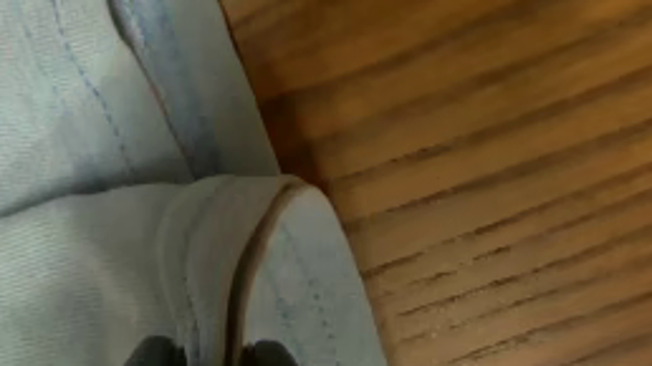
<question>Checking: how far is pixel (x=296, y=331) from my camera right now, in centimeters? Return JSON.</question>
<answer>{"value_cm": 15.5}</answer>
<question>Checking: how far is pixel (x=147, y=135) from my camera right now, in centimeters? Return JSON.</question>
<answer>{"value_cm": 14.2}</answer>
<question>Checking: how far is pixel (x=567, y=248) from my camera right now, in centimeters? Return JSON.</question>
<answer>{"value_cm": 15.5}</answer>
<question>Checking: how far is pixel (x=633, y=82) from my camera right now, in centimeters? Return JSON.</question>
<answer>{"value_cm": 14.5}</answer>
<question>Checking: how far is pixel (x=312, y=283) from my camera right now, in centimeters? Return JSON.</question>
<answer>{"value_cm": 15.2}</answer>
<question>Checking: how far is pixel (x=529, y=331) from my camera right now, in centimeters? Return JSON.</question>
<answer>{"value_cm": 16.1}</answer>
